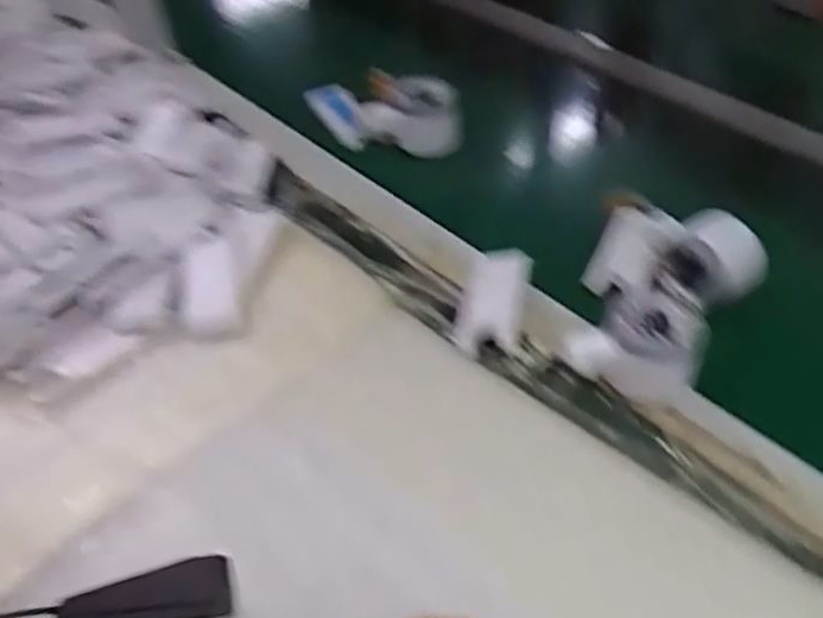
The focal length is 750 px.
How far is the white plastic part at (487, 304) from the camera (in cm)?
55.6
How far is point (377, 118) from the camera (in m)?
0.715
